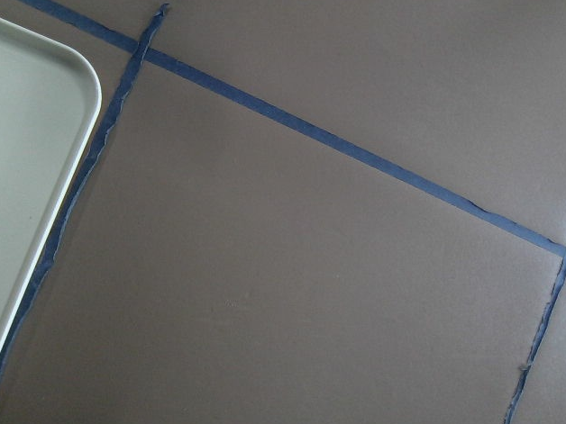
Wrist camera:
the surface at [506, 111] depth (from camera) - 14.3 in
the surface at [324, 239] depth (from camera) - 13.0 in
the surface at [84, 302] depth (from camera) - 11.6 in
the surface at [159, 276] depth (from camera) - 12.0 in
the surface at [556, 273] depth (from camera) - 14.8 in
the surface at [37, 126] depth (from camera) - 11.2 in
